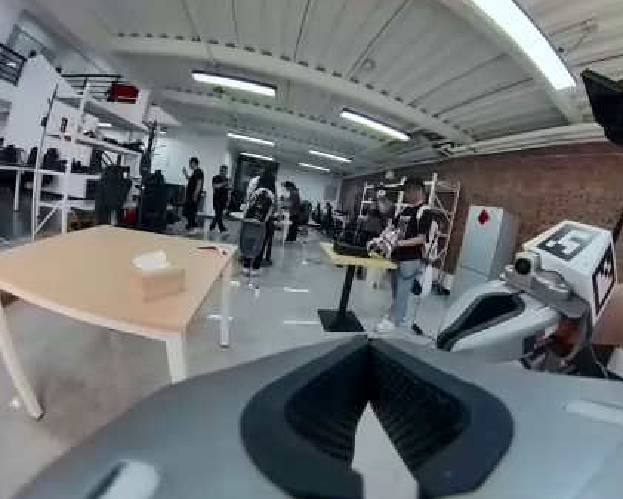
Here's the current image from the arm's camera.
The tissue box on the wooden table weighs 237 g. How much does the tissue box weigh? 237 g
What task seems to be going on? A person in a cap seems to be handling equipment at a small table.
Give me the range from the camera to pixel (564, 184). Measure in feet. 5.0
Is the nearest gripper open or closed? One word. Closed
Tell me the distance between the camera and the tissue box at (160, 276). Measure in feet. 2.2
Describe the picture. A wide-angle view over a gripper shows a large indoor workspace with tables, shelves, a fridge-like cabinet, a brick wall and several people standing around.
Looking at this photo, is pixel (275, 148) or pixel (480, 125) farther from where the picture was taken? pixel (275, 148)
